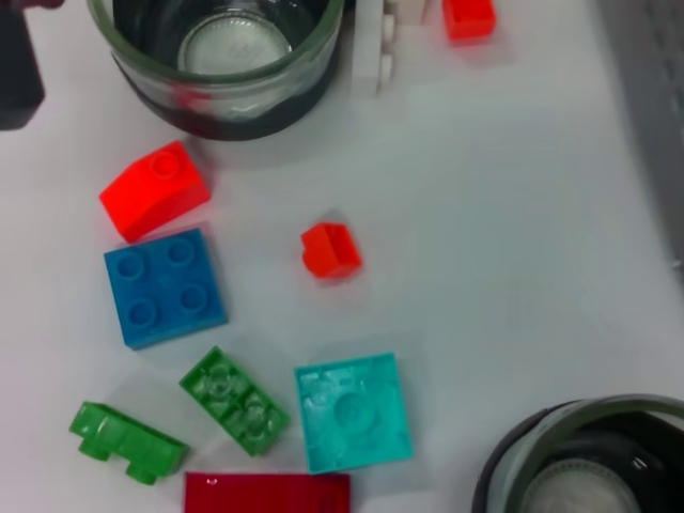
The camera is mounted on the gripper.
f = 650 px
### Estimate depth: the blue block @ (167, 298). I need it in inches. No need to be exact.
8 inches.

